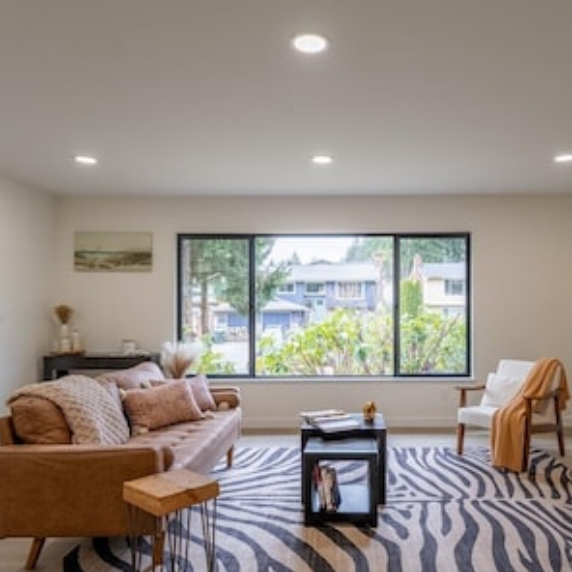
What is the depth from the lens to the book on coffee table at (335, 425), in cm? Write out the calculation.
Opposite edges: (314, 427), (363, 420)
Physical size across the view ≈ 32.6 cm
Size in the image = √((363 − 314)² + (427 − 420)²) = 49 px
Focal length ≈ 530 px
Depth = focal length × physical size / size in the image = 530 × 32.6 / 49 = 352.6 cm
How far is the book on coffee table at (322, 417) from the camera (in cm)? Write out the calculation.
Opposite edges: (301, 420), (350, 416)
Physical size across the view ≈ 33.5 cm
Size in the image = √((350 − 301)² + (420 − 416)²) = 49 px
Depth = focal length × physical size / size in the image = 530 × 33.5 / 49 = 362.3 cm
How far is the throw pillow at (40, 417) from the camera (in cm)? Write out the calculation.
Opposite edges: (10, 420), (66, 420)
Physical size across the view ≈ 29.1 cm
Size in the image = 66 − 10 = 56 px
Depth = focal length × physical size / size in the image = 530 × 29.1 / 56 = 275.4 cm
